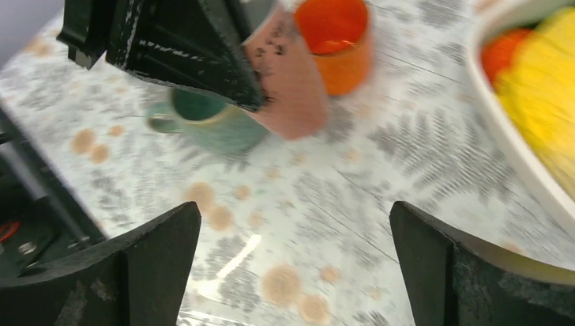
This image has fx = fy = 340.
The distance from the camera to the surface at (429, 93) comes out to 15.5 in.
Looking through the camera, the surface at (335, 178) is about 15.2 in away.
Measured from the camera, the surface at (187, 115) is 15.9 in away.
